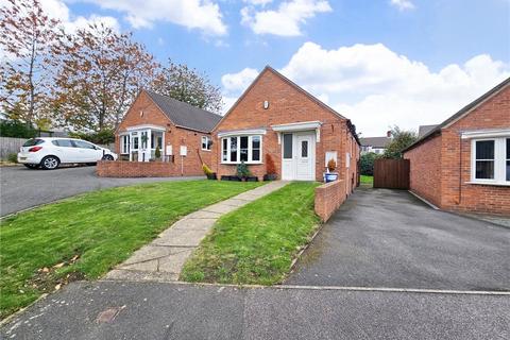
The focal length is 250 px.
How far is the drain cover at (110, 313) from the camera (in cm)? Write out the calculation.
Edge pixels: (96, 321), (125, 306)
Actual span ~ 36.9 cm
Span in the image = sqrt((125 - 96)**2 + (321 - 306)**2) = 33 px
Depth = focal length * actual span / span in the image = 250 * 36.9 / 33 = 279.5 cm
